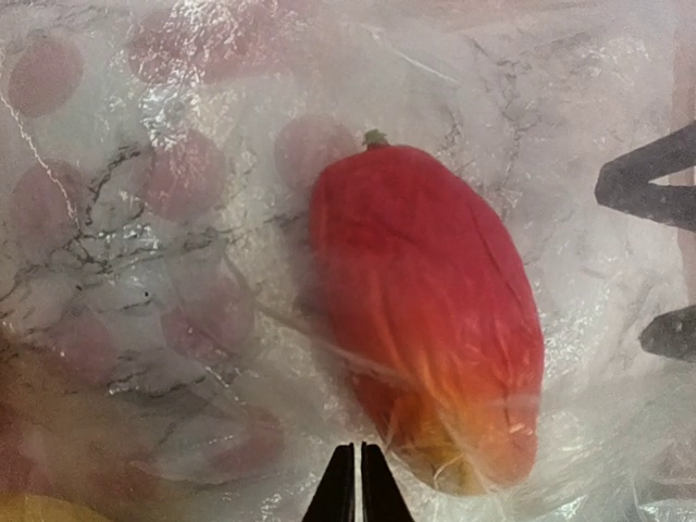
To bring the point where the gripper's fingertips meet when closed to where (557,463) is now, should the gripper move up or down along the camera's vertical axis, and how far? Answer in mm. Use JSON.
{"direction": "down", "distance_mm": 59}

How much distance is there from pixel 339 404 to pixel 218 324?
4.6 cm

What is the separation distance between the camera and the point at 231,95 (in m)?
0.10

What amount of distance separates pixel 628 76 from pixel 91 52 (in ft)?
1.03

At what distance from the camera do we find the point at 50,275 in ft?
0.25

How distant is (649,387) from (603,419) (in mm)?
78

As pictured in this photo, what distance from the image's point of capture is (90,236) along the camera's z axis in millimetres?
82

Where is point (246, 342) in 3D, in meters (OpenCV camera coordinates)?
(-0.031, 0.021, 0.100)

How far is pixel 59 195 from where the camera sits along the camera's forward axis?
0.08 metres

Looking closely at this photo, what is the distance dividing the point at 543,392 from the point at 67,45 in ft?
0.76

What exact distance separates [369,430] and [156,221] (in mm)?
93

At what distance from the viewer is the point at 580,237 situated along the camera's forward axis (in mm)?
160

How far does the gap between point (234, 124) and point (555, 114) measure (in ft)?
0.49

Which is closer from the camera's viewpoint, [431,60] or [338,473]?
[338,473]

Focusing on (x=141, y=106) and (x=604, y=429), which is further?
(x=604, y=429)

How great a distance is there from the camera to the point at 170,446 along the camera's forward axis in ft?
0.30

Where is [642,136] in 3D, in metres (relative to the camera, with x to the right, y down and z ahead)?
(0.209, -0.096, 0.198)

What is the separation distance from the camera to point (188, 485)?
0.305 ft

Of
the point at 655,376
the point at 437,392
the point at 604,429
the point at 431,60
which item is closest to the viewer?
the point at 437,392

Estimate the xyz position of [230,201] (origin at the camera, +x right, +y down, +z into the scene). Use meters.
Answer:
(-0.035, -0.019, 0.097)

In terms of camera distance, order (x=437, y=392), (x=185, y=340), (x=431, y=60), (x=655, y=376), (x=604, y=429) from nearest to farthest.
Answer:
(x=437, y=392) < (x=185, y=340) < (x=431, y=60) < (x=604, y=429) < (x=655, y=376)

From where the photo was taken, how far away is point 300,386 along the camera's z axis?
10.7cm

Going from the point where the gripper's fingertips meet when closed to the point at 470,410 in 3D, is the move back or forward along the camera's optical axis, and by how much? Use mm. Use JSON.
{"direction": "back", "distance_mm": 19}

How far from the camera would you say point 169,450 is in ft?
0.30

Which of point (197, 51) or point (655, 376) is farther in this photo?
point (655, 376)

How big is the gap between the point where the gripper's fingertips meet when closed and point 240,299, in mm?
56

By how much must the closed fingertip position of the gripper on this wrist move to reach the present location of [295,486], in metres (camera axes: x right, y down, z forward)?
(-0.021, 0.019, 0.014)
